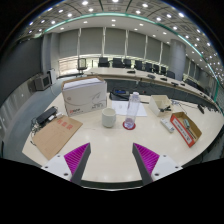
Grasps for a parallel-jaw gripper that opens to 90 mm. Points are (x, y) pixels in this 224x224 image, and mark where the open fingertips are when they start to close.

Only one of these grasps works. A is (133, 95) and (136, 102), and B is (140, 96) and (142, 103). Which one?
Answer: A

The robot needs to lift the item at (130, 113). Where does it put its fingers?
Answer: [[127, 99], [141, 98]]

